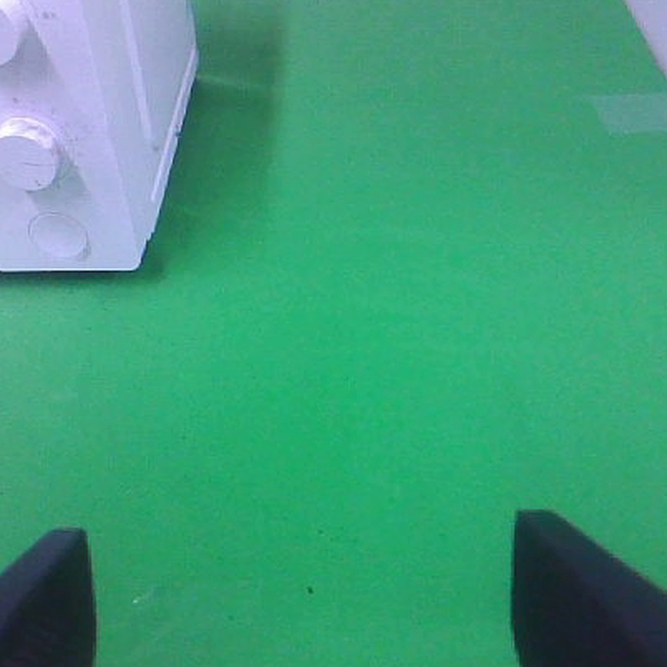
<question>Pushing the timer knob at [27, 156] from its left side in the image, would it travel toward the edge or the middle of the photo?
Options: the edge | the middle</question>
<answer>the middle</answer>
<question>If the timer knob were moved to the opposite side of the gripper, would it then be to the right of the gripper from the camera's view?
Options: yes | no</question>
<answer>yes</answer>
